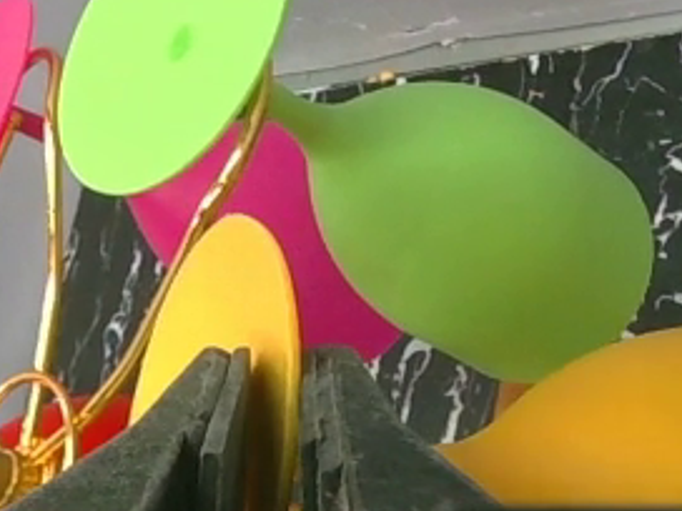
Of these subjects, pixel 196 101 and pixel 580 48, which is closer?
pixel 196 101

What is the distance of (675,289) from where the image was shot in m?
0.487

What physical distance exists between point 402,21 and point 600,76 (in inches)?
6.08

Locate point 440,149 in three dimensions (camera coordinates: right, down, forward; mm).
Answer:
(26, -28, 260)

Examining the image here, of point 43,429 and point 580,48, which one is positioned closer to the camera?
point 43,429

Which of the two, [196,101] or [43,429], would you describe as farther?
[43,429]

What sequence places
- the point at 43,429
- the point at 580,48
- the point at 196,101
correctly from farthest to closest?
the point at 580,48, the point at 43,429, the point at 196,101

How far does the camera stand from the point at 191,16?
21.4cm

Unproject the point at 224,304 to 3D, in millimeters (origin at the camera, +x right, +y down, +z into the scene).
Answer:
(-19, 8, 159)

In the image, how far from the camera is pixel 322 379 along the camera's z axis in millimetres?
125

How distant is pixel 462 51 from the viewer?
632 mm

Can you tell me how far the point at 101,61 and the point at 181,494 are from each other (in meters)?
0.161

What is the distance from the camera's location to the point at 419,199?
0.258m

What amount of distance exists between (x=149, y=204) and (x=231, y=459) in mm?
232

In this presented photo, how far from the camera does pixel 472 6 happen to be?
2.015 feet

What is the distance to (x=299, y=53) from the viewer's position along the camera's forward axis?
28.59 inches

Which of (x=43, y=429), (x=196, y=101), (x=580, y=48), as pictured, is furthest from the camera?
(x=580, y=48)

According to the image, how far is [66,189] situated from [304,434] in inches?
33.74

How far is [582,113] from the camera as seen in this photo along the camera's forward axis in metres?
0.555

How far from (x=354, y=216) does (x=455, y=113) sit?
0.039 m

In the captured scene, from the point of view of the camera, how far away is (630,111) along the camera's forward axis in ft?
1.751

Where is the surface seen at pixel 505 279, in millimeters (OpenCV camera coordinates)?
(45, 7, 272)

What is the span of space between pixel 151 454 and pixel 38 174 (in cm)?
86.7
